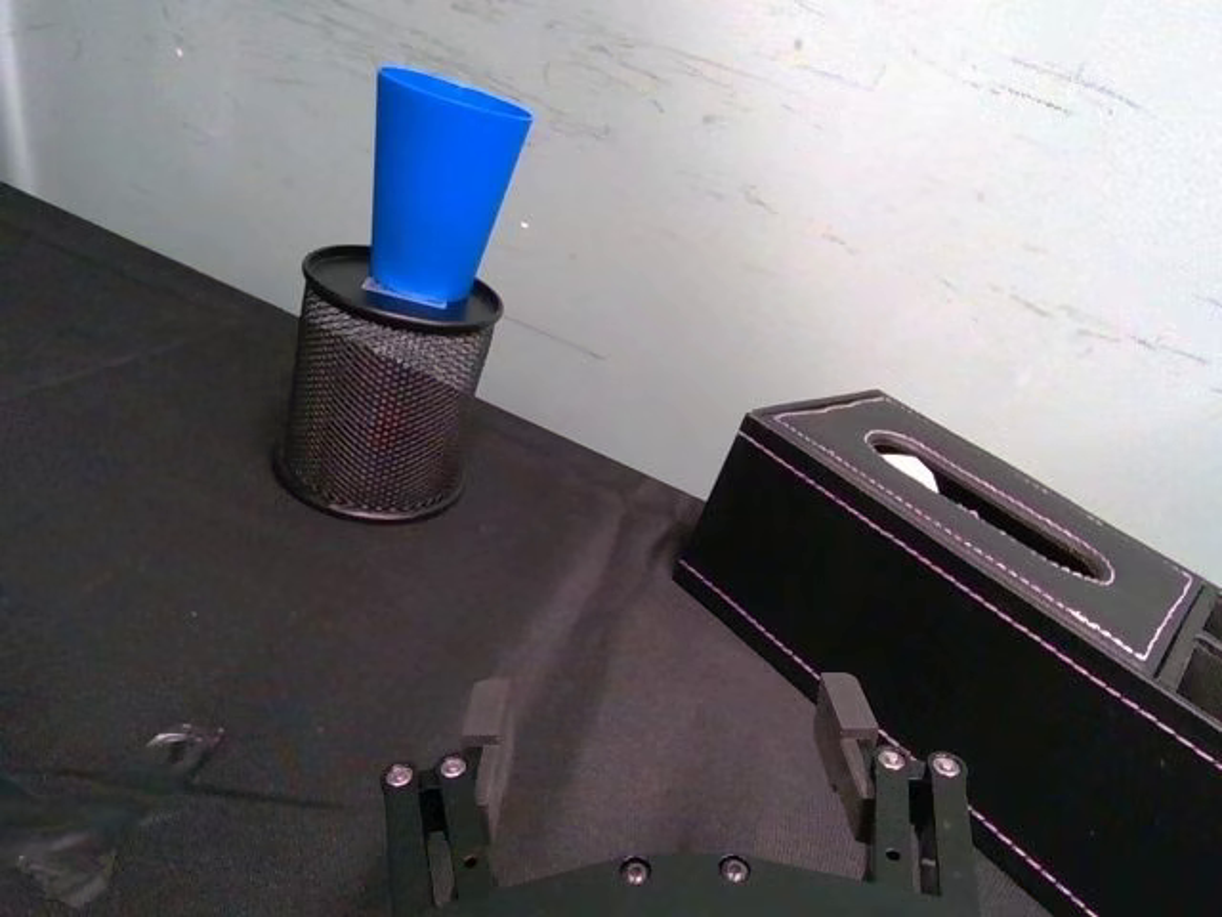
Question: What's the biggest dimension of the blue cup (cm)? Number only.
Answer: 9.4

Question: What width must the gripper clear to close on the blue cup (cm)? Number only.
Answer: 5.1

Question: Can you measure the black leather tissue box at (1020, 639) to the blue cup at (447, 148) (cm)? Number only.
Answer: 27.2

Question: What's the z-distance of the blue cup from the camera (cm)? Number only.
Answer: 28.5

